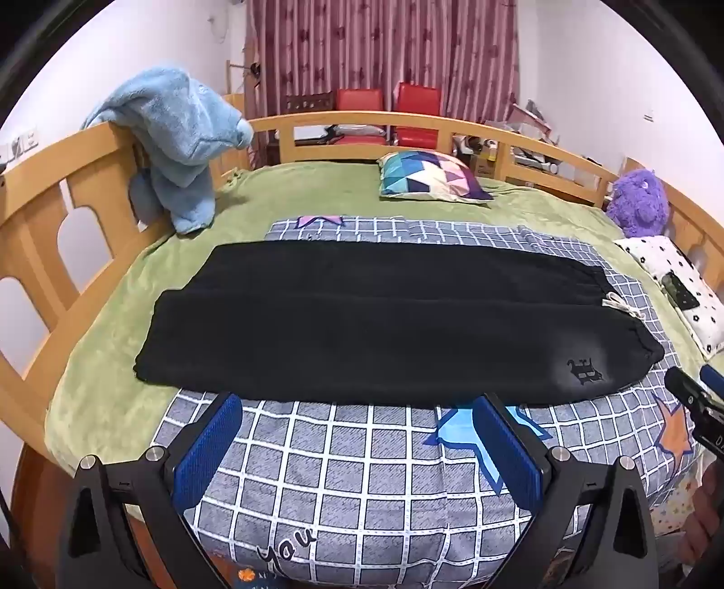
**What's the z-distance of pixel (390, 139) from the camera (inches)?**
66.0 inches.

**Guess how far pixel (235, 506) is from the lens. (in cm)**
21.5 centimetres.

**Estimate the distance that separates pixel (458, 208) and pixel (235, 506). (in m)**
0.876 metres.

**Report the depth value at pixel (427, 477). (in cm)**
24.5 centimetres.

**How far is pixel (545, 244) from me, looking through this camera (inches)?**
24.9 inches.

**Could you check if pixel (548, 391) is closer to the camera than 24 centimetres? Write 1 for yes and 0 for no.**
0

